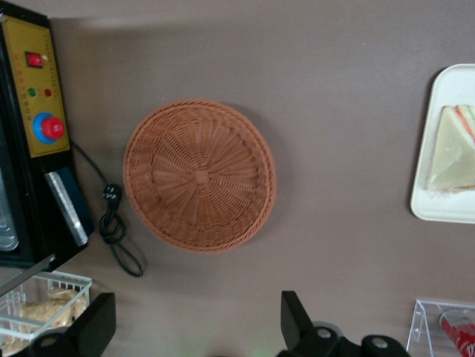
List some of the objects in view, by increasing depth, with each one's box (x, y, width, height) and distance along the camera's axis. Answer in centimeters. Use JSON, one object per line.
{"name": "white tray", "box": [410, 64, 65, 159], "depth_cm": 46.5}
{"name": "black toaster oven", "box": [0, 1, 94, 268], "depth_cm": 53.8}
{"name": "brown wicker basket", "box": [124, 100, 152, 153], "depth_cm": 57.2}
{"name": "white wire basket", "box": [0, 271, 92, 80], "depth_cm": 58.6}
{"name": "clear plastic container", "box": [407, 300, 68, 57], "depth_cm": 59.1}
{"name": "packaged bread", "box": [19, 300, 55, 27], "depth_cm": 64.5}
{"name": "packaged bread", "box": [48, 288, 39, 33], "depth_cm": 68.1}

